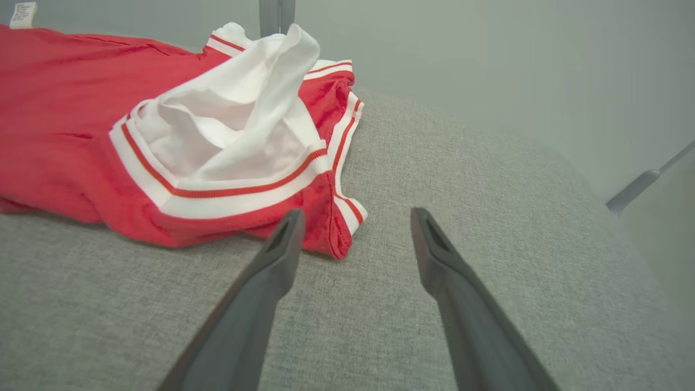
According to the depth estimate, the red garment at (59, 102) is 18.9 cm from the camera.
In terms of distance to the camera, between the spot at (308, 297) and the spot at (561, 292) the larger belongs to the spot at (561, 292).
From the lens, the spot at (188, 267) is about 13.4 cm away.
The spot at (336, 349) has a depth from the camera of 12.5 cm.
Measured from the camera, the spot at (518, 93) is 56.0 cm away.
